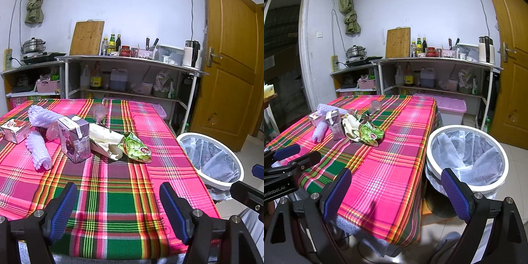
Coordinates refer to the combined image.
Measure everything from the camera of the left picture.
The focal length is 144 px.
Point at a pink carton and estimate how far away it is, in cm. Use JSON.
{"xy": [15, 130], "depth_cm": 26.8}
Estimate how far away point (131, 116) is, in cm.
44.6
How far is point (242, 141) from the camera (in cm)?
123.5
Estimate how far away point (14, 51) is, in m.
0.946
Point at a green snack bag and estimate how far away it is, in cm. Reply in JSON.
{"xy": [136, 147], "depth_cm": 25.7}
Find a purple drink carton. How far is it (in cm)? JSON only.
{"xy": [74, 141], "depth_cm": 21.8}
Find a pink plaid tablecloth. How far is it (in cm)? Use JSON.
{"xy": [112, 193], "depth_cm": 19.8}
